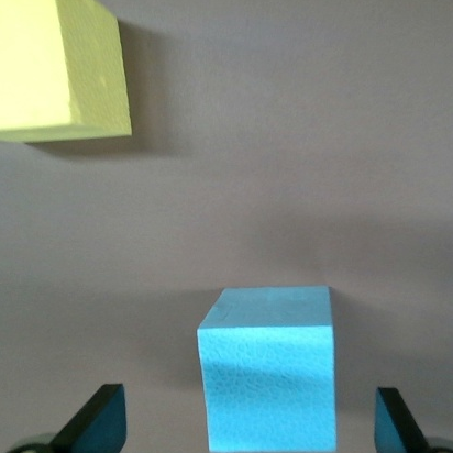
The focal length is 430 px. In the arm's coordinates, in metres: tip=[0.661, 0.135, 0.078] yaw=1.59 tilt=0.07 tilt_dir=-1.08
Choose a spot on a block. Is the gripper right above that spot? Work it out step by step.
Block: pixel (265, 338)
Where the gripper would land: (259, 373)
Error right in the image ~ 0.003 m
Error up in the image ~ 0.016 m
Image right, in the arm's axes = (cos(yaw), sin(yaw)) = (cos(1.59), sin(1.59)) = (-0.019, 1.000)
Image up, in the arm's axes = (-sin(yaw), cos(yaw)) = (-1.000, -0.019)
Move = error right * image right + error up * image up = 0.003 * (-0.019, 1.000) + 0.016 * (-1.000, -0.019) = (-0.016, 0.003) m
New position = tip + move = (0.661, 0.135) + (-0.016, 0.003) = (0.645, 0.138) m
Distance to move = sqrt((-0.016)**2 + 0.003**2) = 0.016 m
Lined up (within 0.02 m)? 0.016 < 0.02, so yes
